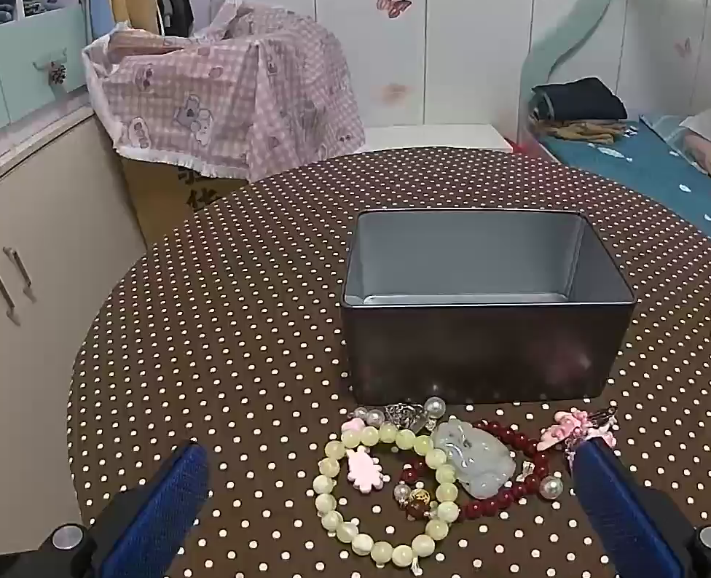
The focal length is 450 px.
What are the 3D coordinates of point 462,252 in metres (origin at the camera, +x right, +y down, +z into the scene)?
(0.070, -0.024, 0.287)

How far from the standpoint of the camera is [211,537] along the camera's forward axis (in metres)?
0.184

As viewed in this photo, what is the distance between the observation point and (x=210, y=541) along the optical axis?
0.597 ft

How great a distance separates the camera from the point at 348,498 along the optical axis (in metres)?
0.198

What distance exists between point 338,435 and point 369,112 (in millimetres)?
1638

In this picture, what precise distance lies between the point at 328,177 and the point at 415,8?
132.8 cm

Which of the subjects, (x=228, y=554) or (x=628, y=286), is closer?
(x=228, y=554)

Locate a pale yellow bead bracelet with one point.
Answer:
(376, 496)

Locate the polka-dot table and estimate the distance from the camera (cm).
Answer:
[263, 296], 33.3 cm

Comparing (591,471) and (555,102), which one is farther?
(555,102)

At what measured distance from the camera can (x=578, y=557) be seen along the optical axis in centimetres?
15.6

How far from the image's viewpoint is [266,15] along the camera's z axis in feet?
4.282

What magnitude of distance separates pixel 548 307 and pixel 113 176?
115.5cm

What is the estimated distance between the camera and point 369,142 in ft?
5.140

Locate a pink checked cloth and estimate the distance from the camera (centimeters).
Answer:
(234,84), 89.8 centimeters

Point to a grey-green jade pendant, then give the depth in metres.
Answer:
[478,458], 0.196 metres

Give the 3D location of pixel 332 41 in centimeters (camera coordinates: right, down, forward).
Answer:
(-9.2, -83.4, 135.5)

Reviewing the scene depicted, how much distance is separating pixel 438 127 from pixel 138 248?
117.0 centimetres

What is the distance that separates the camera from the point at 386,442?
0.208 meters

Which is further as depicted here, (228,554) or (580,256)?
(580,256)

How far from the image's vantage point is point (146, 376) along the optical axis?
27.4cm

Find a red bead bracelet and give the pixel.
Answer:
[514,489]
